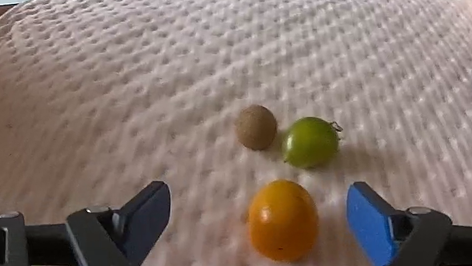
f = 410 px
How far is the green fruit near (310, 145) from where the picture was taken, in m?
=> 0.217 metres, roughly.
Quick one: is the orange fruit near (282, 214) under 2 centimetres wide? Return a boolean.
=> false
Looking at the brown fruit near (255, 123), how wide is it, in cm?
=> 2.4 centimetres
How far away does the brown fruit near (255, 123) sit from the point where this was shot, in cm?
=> That's 23.3 centimetres.
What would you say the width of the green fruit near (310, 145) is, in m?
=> That'd be about 0.030 metres.
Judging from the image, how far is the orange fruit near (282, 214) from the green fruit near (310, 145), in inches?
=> Estimated: 2.5 inches.
